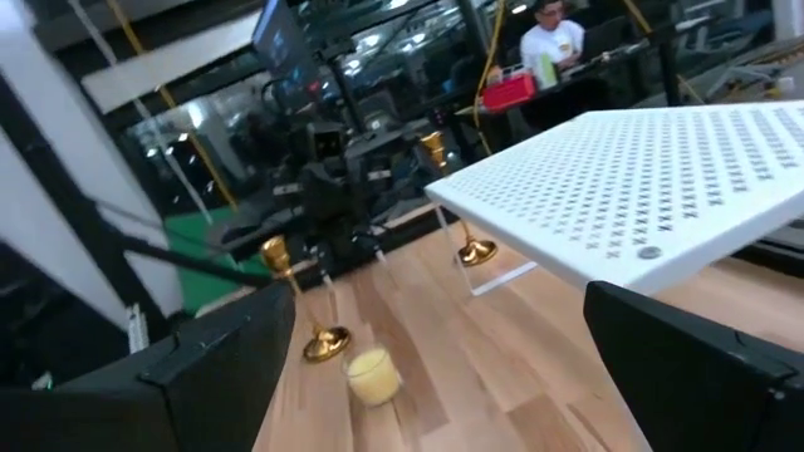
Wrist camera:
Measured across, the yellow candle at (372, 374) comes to 5 cm.
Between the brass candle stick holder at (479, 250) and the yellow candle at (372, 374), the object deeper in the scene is the brass candle stick holder.
